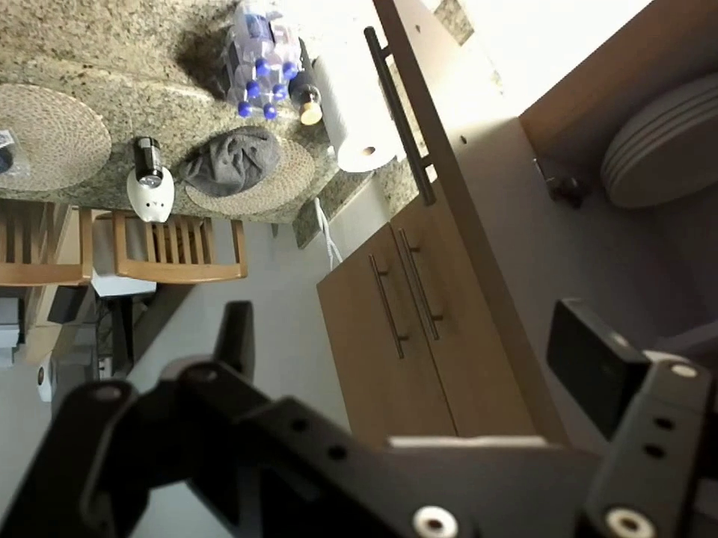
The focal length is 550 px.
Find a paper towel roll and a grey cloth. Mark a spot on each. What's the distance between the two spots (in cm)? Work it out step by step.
Paper towel roll: at (360, 128), depth ≈ 128.1 cm
Grey cloth: at (237, 158), depth ≈ 141.9 cm
Offset across the image ≈ 30.7 cm
Depth offset = 141.9 - 128.1 = 13.8 cm
Distance = √(offset across the image² + depth offset²) = √(30.7² + 13.8²) = 33.7 cm
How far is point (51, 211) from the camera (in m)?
1.790
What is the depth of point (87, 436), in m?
0.095
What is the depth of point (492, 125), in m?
0.594
